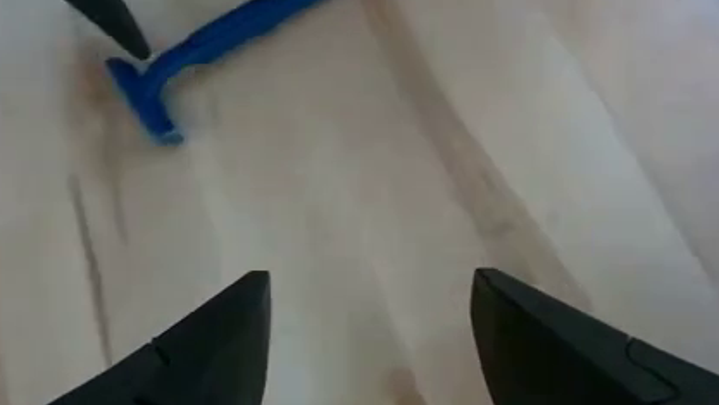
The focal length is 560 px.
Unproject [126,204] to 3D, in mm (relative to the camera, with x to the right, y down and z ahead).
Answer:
(-79, 1, 186)

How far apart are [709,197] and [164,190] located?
0.17 metres

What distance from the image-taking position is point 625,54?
190 millimetres

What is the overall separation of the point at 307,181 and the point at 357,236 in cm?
2.5

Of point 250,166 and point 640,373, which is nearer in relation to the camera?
point 640,373

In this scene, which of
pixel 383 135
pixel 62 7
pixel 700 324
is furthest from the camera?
pixel 62 7

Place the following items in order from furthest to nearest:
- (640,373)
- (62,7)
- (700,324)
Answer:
(62,7) > (700,324) > (640,373)

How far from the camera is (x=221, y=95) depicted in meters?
0.20

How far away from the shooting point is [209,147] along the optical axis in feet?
0.63

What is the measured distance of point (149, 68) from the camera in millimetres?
195

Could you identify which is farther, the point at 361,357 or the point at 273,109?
the point at 273,109

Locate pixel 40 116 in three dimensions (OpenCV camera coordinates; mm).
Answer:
(-119, -32, 202)

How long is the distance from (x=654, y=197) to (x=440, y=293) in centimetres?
7.1

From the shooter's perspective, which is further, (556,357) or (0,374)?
(0,374)

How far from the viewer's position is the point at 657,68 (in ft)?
0.62

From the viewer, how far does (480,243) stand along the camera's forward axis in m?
0.17

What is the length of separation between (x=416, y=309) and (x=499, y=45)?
95mm

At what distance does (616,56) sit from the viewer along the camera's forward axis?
19.0 cm

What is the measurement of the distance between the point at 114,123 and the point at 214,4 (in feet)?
0.20

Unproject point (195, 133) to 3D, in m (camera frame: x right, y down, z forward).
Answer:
(-0.057, -0.024, 0.194)

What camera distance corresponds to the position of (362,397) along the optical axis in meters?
0.16

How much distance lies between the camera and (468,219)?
17.5cm

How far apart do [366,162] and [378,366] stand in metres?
0.06
